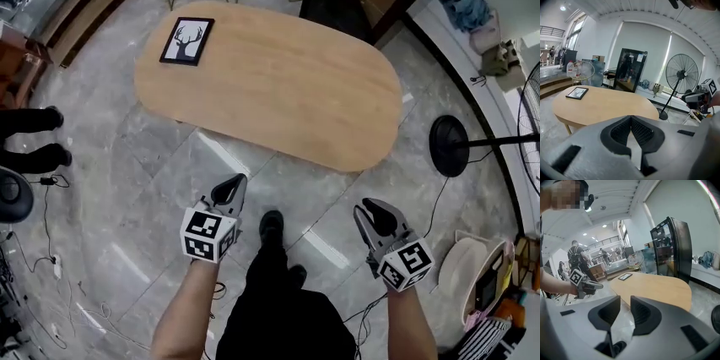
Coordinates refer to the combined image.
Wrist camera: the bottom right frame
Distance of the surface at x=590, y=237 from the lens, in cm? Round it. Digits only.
509

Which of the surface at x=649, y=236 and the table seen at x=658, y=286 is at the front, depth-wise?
table seen at x=658, y=286

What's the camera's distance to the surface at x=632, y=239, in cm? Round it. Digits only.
319

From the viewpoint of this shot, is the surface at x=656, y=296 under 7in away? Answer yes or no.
no

